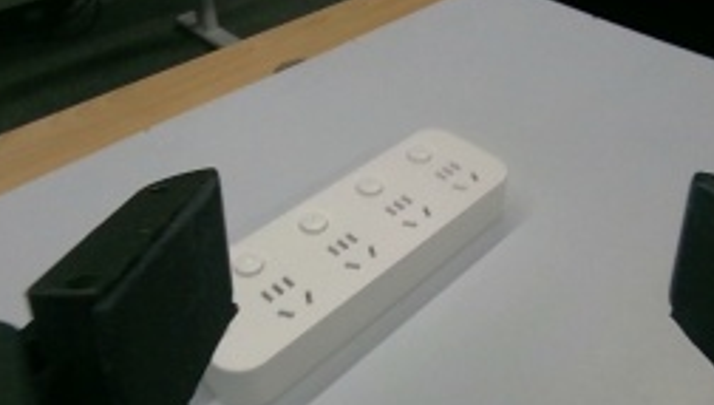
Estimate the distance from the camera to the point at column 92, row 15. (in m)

2.261 meters

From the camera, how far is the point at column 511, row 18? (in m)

0.585 meters

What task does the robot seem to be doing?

Reaching to grip a power strip

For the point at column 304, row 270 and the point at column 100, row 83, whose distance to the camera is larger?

the point at column 100, row 83

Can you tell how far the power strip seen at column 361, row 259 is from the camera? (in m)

0.311 meters

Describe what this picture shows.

A white power strip with four sockets and four round buttons lies on a pale tabletop between the dark fingers of an open gripper.

